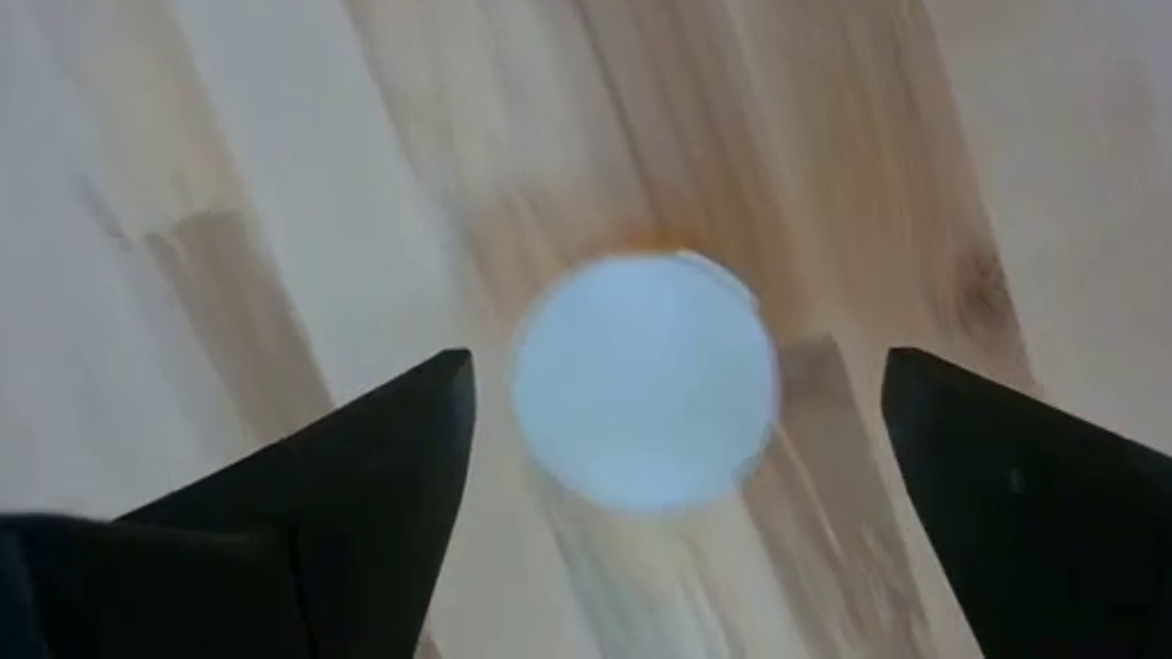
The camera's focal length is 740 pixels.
[request] depth from camera for the white cap
(in meters) Number only.
[reply] 0.124
[request] Not the length, the width: how wide is the white cap? (in meters) Number only.
[reply] 0.044
